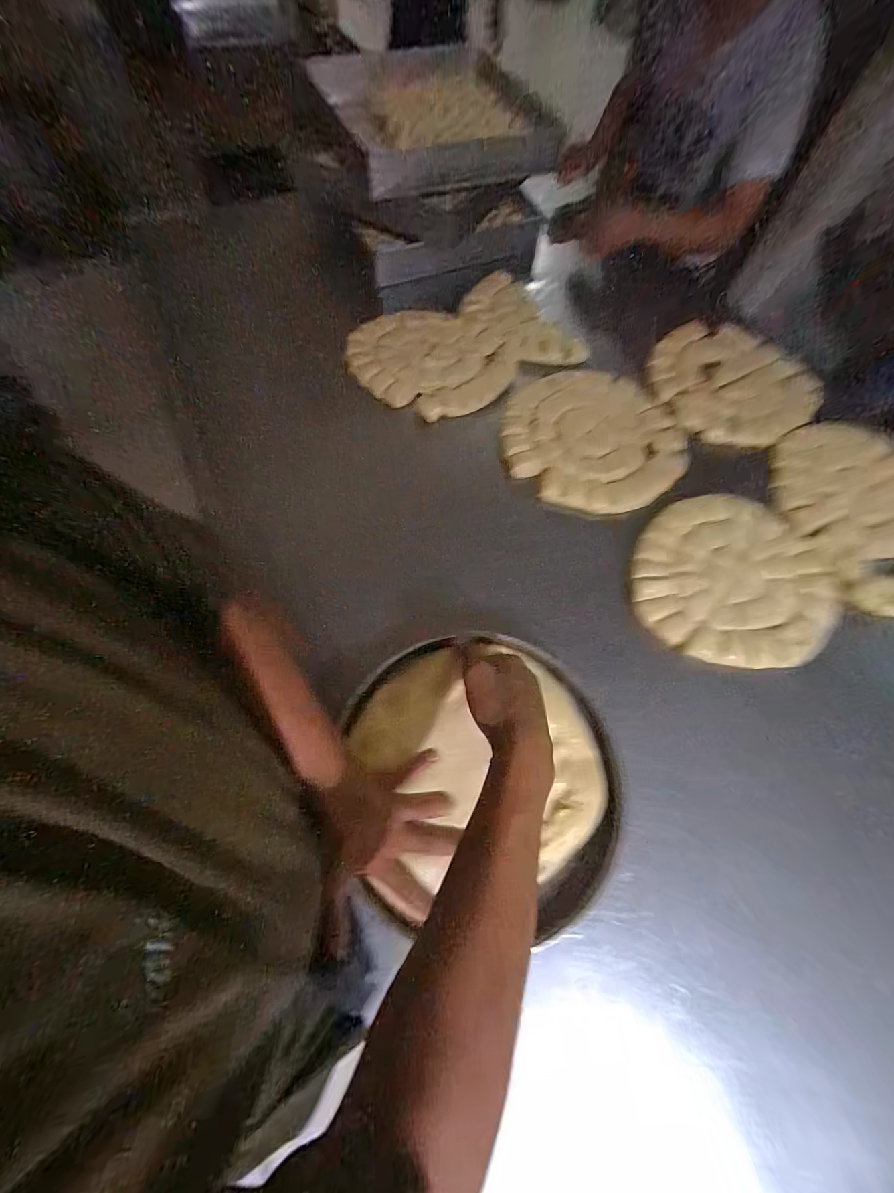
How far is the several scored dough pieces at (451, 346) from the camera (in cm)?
71.8
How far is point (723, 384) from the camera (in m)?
0.72
